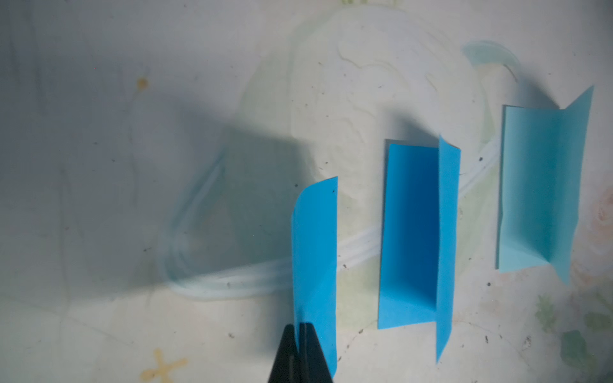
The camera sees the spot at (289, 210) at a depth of 13 cm.
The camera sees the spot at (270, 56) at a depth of 12 cm.
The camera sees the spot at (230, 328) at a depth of 13 cm.
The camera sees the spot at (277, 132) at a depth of 12 cm.
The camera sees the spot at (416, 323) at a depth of 16 cm.
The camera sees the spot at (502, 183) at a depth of 17 cm.
